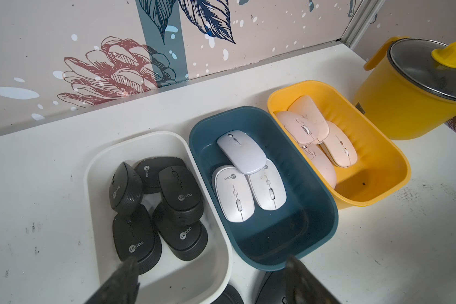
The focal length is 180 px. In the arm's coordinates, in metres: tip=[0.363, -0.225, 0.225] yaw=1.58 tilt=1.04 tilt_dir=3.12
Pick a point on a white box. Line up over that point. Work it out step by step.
White box: pixel (185, 280)
Where the gripper would land: (204, 277)
Error right in the picture ≈ -0.028 m
Error up in the picture ≈ -0.003 m
Picture right, in the arm's axes = (cos(yaw), sin(yaw)) = (cos(1.58), sin(1.58)) = (-0.009, 1.000)
Picture up, in the arm's axes = (-sin(yaw), cos(yaw)) = (-1.000, -0.009)
Move = error right · picture right + error up · picture up = -0.028 · (-0.009, 1.000) + (-0.003) · (-1.000, -0.009) = (0.003, -0.028) m
Target = tip + move = (0.363, -0.225) + (0.003, -0.028) = (0.366, -0.253) m
Distance to move = √(0.003² + (-0.028)²) = 0.028 m
Lined up already (within 0.02 m)? 0.028 ≥ 0.02, so no
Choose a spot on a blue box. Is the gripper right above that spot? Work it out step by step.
Blue box: pixel (317, 226)
Where the gripper would land: (204, 277)
Error right in the picture ≈ 0.175 m
Error up in the picture ≈ 0.062 m
Picture right, in the arm's axes = (cos(yaw), sin(yaw)) = (cos(1.58), sin(1.58)) = (-0.009, 1.000)
Picture up, in the arm's axes = (-sin(yaw), cos(yaw)) = (-1.000, -0.009)
Move = error right · picture right + error up · picture up = 0.175 · (-0.009, 1.000) + 0.062 · (-1.000, -0.009) = (-0.064, 0.174) m
Target = tip + move = (0.363, -0.225) + (-0.064, 0.174) = (0.299, -0.051) m
Distance to move = √((-0.064)² + 0.174²) = 0.185 m
Lined up (within 0.02 m)? 0.185 ≥ 0.02, so no
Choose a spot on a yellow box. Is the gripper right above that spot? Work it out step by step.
Yellow box: pixel (380, 175)
Where the gripper would land: (204, 277)
Error right in the picture ≈ 0.326 m
Error up in the picture ≈ 0.152 m
Picture right, in the arm's axes = (cos(yaw), sin(yaw)) = (cos(1.58), sin(1.58)) = (-0.009, 1.000)
Picture up, in the arm's axes = (-sin(yaw), cos(yaw)) = (-1.000, -0.009)
Move = error right · picture right + error up · picture up = 0.326 · (-0.009, 1.000) + 0.152 · (-1.000, -0.009) = (-0.155, 0.325) m
Target = tip + move = (0.363, -0.225) + (-0.155, 0.325) = (0.208, 0.100) m
Distance to move = √((-0.155)² + 0.325²) = 0.360 m
Lined up (within 0.02 m)? 0.360 ≥ 0.02, so no
